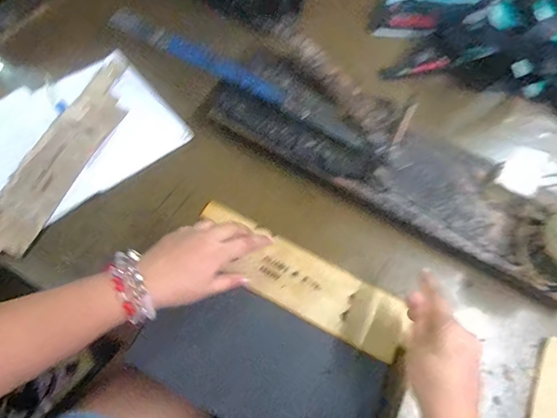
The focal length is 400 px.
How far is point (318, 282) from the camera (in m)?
0.479
